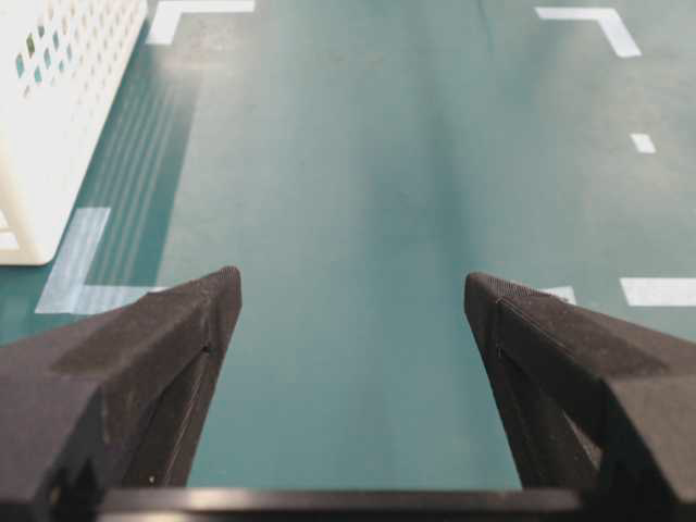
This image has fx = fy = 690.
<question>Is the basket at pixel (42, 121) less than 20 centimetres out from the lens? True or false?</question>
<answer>false</answer>
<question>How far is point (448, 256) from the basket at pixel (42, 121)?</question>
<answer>Best guess: 208 millimetres.</answer>
